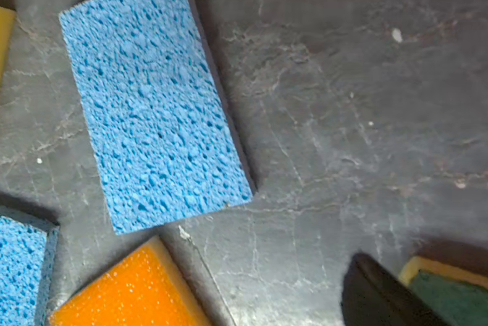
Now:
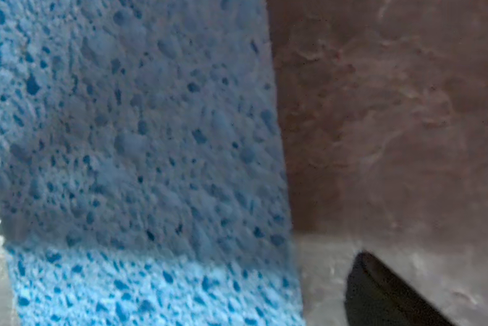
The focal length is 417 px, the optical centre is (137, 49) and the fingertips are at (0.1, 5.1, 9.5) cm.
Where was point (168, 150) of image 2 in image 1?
[161, 90]
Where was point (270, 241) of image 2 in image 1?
[216, 128]
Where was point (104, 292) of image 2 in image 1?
[142, 171]
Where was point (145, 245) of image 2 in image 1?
[158, 141]
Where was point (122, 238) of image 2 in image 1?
[146, 139]
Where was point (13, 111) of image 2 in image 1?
[93, 84]
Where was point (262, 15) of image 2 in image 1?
[190, 19]
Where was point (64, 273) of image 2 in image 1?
[122, 163]
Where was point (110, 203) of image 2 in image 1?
[139, 122]
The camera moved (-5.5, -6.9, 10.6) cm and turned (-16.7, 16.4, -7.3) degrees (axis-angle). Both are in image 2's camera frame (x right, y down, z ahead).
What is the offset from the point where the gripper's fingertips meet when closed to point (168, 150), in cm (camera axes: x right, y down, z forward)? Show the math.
Same point in image 1: (161, 90)
Lens distortion: small
With the camera's turn undone = (161, 90) rotated by (16.7, -16.4, 7.3) degrees = (41, -39)
Disparity in y = -39 - 150 = -189 px
Pixels from centre = -39 - 49 = -88 px
Depth = (focal length * move down - pixels from centre * move ahead) / disparity = (417 * (-6.9) - (-88) * 10.6) / (-189) = (-2877.3 - (-932.8)) / (-189) = -1944.5 / (-189) = 10.3 cm
Right of the camera ~ 0.8 cm
Down from the camera ~ 2.3 cm
From the fingertips = (right, down, depth) - fingertips = (0.8, 2.3, 10.3) - (0.1, 5.1, 9.5) = (0.7, -2.8, 0.8) cm
Between the fingers? no
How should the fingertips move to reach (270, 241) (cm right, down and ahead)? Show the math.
Same point in image 1: (216, 128)
Lens distortion: small
With the camera's turn undone = (216, 128) rotated by (16.7, -16.4, 7.3) degrees = (92, 6)
Disparity in y = 6 - 241 = -235 px
Pixels from centre = 6 - 49 = -43 px
Depth = (focal length * move down - pixels from centre * move ahead) / disparity = (417 * (-6.9) - (-43) * 10.6) / (-235) = (-2877.3 - (-455.8)) / (-235) = -2421.5 / (-235) = 10.3 cm
Right of the camera ~ 3.3 cm
Down from the camera ~ 4.4 cm
From the fingertips = (right, down, depth) - fingertips = (3.3, 4.4, 10.3) - (0.1, 5.1, 9.5) = (3.2, -0.7, 0.8) cm
Between the fingers? maybe
